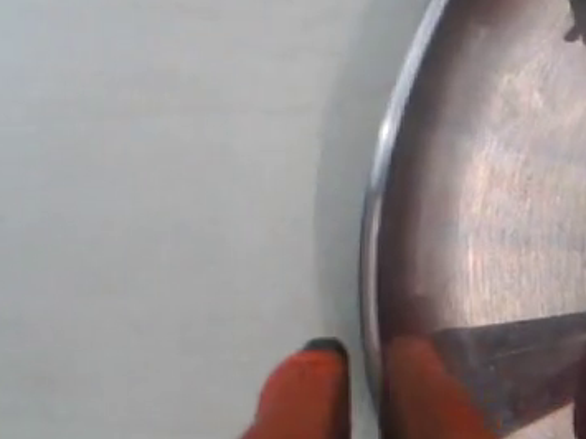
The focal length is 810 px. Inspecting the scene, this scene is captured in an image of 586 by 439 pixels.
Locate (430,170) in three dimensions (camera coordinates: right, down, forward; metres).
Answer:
(0.029, -0.010, 0.168)

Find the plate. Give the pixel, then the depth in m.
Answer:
[530, 202], 0.171 m

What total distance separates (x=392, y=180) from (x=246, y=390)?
2.46 inches

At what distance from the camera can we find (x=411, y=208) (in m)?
0.169

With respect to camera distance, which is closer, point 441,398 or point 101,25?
point 441,398

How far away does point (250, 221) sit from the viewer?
0.609ft

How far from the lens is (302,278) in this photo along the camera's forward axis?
0.189 metres

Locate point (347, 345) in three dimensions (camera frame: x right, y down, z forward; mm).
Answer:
(13, 30, 192)

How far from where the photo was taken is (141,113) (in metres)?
0.180

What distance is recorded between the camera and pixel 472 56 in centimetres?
16.5

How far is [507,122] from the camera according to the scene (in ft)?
0.550

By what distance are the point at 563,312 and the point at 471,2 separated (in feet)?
0.229

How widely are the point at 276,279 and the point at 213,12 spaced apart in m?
0.061

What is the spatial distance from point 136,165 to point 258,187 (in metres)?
0.027

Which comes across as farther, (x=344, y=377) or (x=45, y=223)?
(x=45, y=223)

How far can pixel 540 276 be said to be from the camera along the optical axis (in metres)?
0.173

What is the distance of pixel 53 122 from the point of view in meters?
0.179
